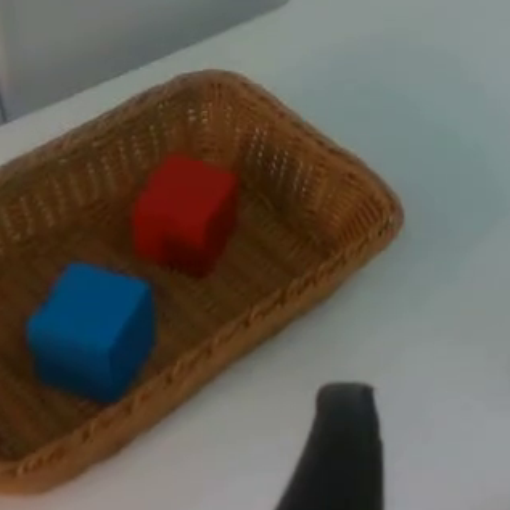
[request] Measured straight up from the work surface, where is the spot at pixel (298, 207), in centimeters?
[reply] 2 centimeters
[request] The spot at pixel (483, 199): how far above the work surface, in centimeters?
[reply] 0 centimeters
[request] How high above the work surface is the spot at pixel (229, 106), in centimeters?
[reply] 5 centimeters
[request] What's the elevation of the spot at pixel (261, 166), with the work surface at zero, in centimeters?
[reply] 3 centimeters
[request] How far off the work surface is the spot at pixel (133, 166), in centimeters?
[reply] 3 centimeters
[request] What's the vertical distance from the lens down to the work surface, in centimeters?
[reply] 48 centimeters
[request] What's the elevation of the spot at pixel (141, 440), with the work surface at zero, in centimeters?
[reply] 0 centimeters
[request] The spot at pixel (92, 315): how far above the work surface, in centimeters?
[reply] 6 centimeters
